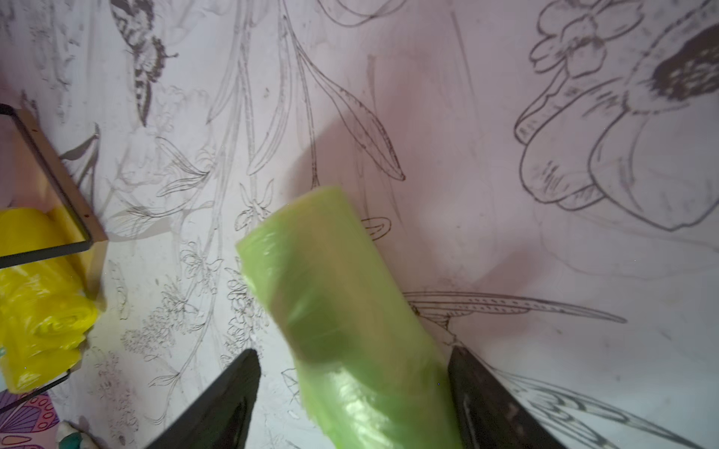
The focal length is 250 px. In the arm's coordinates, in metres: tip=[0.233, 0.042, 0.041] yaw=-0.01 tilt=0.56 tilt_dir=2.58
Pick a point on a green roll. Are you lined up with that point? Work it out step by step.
Green roll: pixel (342, 304)
Going straight down, the gripper lands at: (354, 364)
Gap right in the picture ≈ -0.003 m
Gap up in the picture ≈ 0.023 m
Picture right, in the arm's axes = (cos(yaw), sin(yaw)) = (cos(-0.01), sin(-0.01)) = (1.000, -0.010)
Picture up, in the arm's axes = (-sin(yaw), cos(yaw)) = (0.010, 1.000)
Move = gap right × picture right + gap up × picture up = -0.003 × (1.000, -0.010) + 0.023 × (0.010, 1.000) = (-0.003, 0.023) m
Target = tip + move = (0.233, 0.042) + (-0.003, 0.023) = (0.230, 0.065) m
Distance to move = √((-0.003)² + 0.023²) = 0.023 m
Lined up (within 0.02 m)? 0.023 ≥ 0.02, so no
